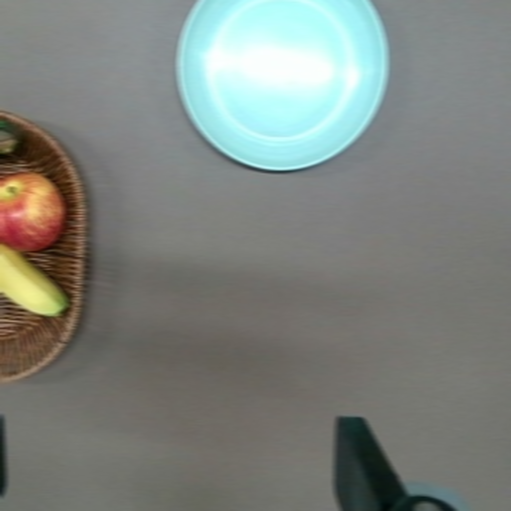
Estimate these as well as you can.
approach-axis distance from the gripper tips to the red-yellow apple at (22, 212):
0.351 m.
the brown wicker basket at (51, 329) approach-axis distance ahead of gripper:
0.408 m.
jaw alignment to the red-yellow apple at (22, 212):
0.159 m to the left and 0.035 m up.
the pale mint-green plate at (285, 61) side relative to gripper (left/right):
Right.
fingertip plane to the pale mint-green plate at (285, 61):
0.400 m.
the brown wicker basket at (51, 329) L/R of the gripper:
Left.
